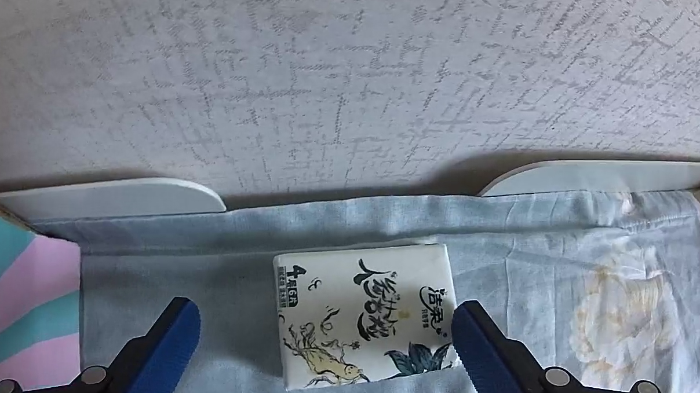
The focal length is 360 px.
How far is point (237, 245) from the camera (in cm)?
15.1
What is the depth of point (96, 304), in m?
0.138
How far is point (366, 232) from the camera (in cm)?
15.3
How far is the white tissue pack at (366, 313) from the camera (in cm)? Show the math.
Actual span ≈ 4.3 cm
Edges: (362, 249), (371, 381)
Span in the image = √((371 − 362)² + (381 − 249)²) = 132 px
Distance = focal length × actual span ÷ span in the image = 360 × 4.3 ÷ 132 = 11.7 cm
